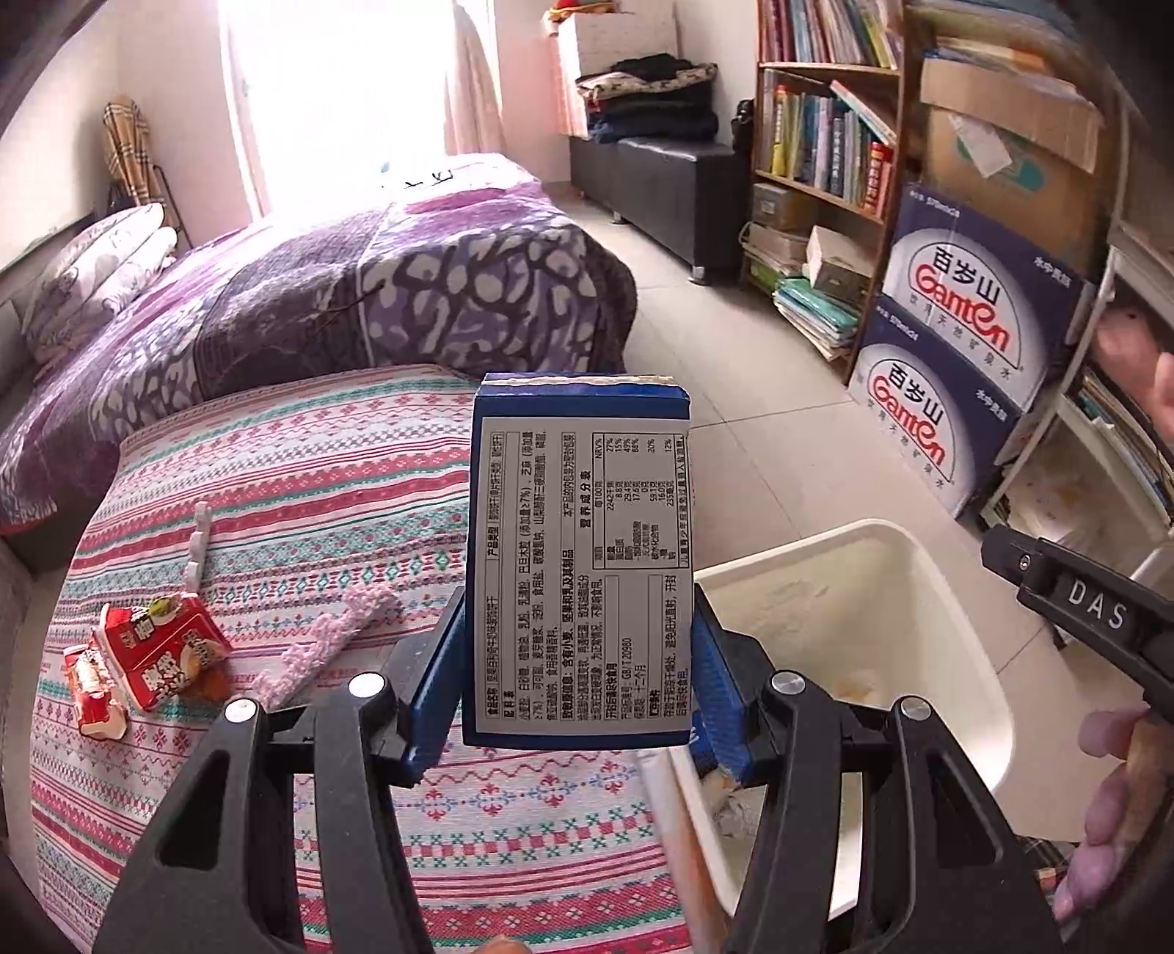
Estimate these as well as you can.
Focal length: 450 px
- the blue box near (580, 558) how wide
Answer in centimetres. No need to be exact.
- about 5 centimetres
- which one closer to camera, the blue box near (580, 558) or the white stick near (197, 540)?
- the blue box
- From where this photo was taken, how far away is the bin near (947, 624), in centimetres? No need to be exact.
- about 23 centimetres
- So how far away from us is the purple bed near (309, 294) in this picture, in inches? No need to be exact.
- about 17 inches
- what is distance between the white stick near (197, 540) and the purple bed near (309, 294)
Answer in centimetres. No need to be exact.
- about 33 centimetres
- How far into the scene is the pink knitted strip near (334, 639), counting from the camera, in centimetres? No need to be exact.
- about 23 centimetres
